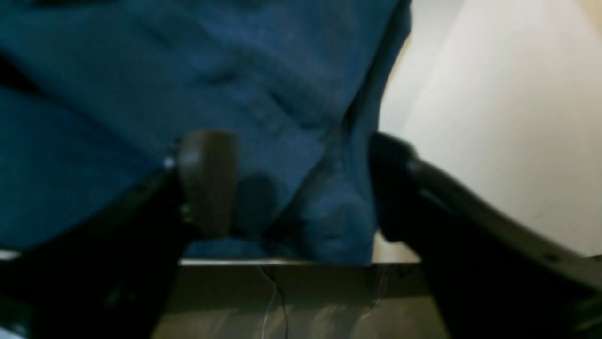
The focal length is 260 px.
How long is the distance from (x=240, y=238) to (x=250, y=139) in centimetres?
6.8

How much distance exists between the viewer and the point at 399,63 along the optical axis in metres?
0.208

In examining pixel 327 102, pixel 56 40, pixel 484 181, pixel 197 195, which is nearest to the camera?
pixel 197 195

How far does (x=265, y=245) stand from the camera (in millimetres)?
183

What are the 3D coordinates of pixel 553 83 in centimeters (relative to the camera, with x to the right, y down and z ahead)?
(27.7, -9.5, 27.9)

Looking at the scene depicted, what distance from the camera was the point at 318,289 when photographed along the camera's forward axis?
1.066m

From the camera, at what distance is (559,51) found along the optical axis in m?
0.278

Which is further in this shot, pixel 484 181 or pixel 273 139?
pixel 484 181

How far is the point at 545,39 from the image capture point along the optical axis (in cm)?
26.8

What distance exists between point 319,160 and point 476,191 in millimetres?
175

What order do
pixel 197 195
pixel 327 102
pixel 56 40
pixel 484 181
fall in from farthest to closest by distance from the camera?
1. pixel 484 181
2. pixel 327 102
3. pixel 56 40
4. pixel 197 195

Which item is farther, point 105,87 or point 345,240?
point 345,240

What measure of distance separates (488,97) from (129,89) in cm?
29.5

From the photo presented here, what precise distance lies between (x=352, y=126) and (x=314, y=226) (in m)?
0.081

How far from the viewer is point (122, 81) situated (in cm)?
13.9

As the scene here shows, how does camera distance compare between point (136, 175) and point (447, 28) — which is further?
point (447, 28)

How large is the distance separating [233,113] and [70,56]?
8.3 centimetres

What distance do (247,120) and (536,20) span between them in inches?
12.51

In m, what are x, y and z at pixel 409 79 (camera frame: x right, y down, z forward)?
(0.090, -0.075, 0.213)

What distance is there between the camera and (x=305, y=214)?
0.179 m

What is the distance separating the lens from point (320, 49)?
179 millimetres

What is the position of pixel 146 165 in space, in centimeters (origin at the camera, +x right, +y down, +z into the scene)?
(-9.0, -0.2, 14.8)

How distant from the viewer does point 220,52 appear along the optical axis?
5.98 inches
